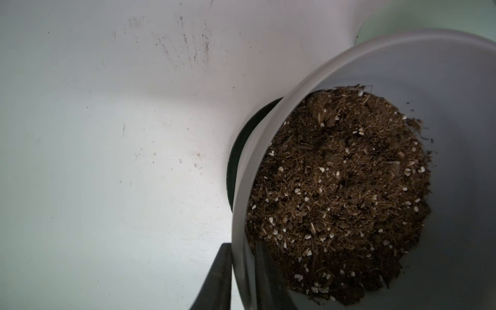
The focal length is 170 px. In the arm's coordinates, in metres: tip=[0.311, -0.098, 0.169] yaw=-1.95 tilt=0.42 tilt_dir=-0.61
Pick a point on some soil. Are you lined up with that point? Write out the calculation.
Soil: at (338, 208)
Going straight down, the gripper lands at: (245, 251)
Gap right in the picture: about 0.080 m
Gap up in the picture: about 0.005 m
Picture right, in the arm's axes = (cos(yaw), sin(yaw)) = (cos(-1.95), sin(-1.95)) = (-0.370, -0.929)
Picture up, in the arm's axes = (-sin(yaw), cos(yaw)) = (0.929, -0.370)
Move = gap right * picture right + gap up * picture up = 0.080 * (-0.370, -0.929) + 0.005 * (0.929, -0.370) = (-0.025, -0.076) m
Goal = tip + move = (0.311, -0.098) + (-0.025, -0.076) = (0.286, -0.174) m
Length of the move = sqrt((-0.025)^2 + (-0.076)^2) = 0.080 m
Lined up (within 0.02 m)? 0.080 >= 0.02, so no
